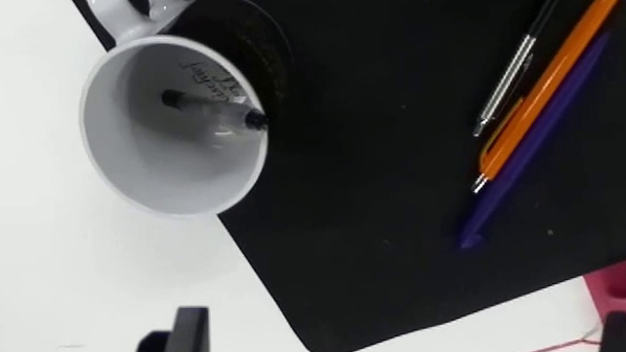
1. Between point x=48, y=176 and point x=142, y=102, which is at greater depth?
point x=48, y=176
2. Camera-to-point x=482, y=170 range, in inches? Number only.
16.2
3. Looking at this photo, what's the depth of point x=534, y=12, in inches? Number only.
15.1
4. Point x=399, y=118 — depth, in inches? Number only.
16.3
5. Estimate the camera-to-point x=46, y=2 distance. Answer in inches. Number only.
16.1
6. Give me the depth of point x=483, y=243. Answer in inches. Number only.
17.3
